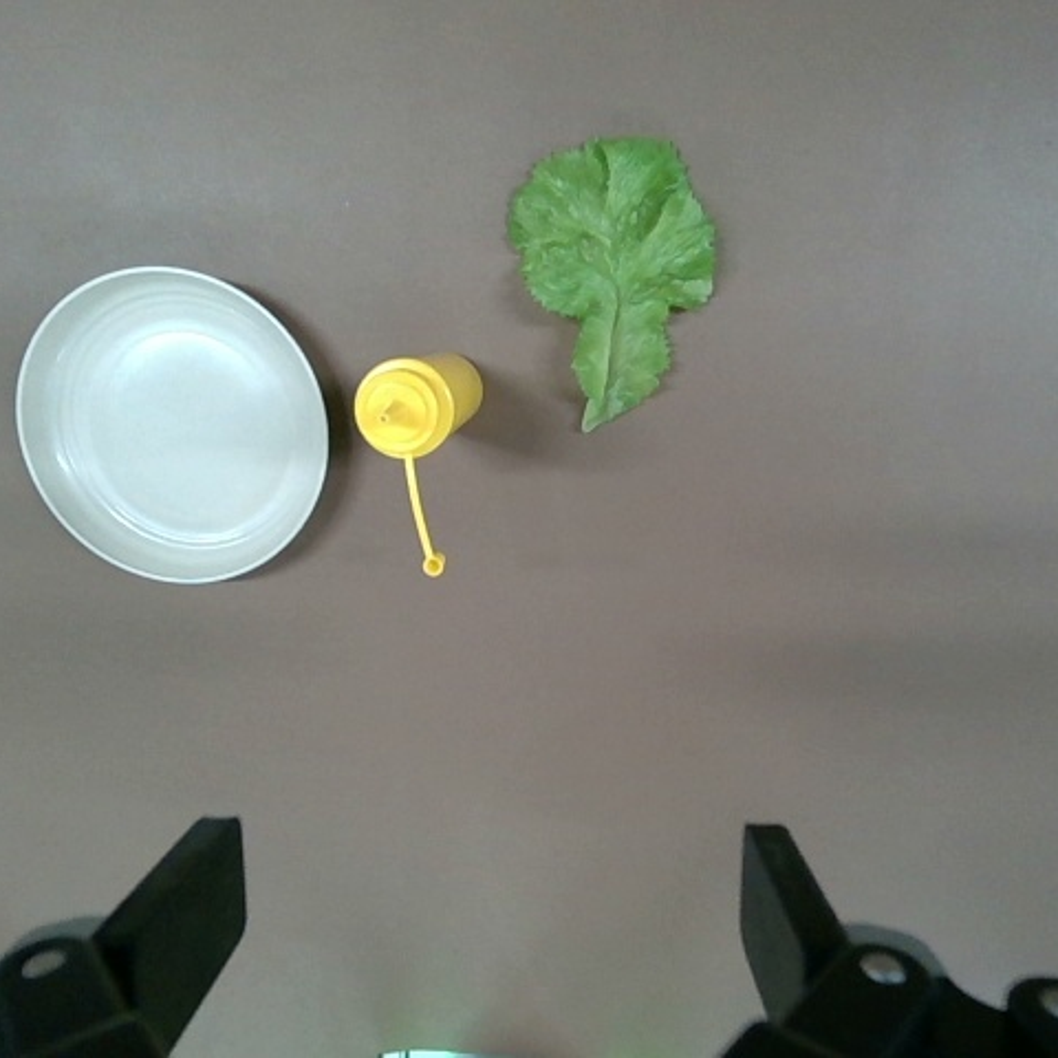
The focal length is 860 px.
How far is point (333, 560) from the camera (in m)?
0.57
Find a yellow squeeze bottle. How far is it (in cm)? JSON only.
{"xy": [415, 397], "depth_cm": 39.0}
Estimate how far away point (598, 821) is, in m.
0.60
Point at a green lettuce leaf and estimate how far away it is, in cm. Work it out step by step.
Location: (611, 232)
Edges: (577, 147), (665, 371)
Size in pixels = sqrt((665 - 577)^2 + (371 - 147)^2) = 241 px
Actual size: about 14.0 cm
Depth = focal length * actual size / size in pixels = 860 * 14.0 / 241 = 50.0 cm
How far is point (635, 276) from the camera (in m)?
0.50
